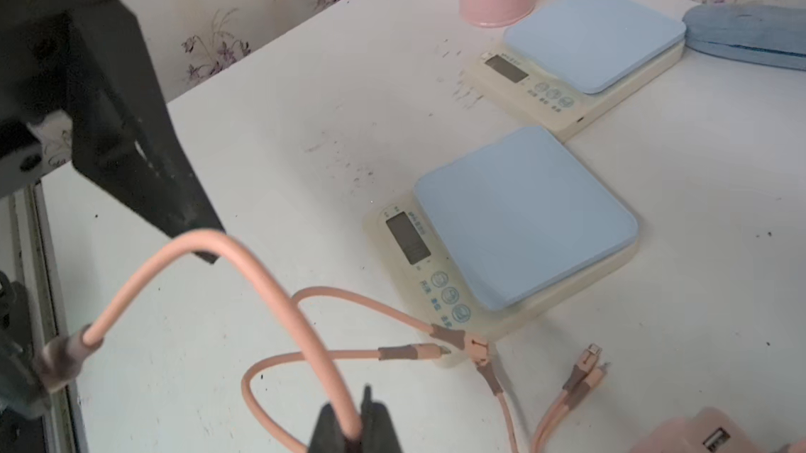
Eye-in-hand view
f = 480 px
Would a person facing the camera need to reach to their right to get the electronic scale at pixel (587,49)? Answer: no
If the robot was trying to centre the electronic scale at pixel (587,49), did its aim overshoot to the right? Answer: no
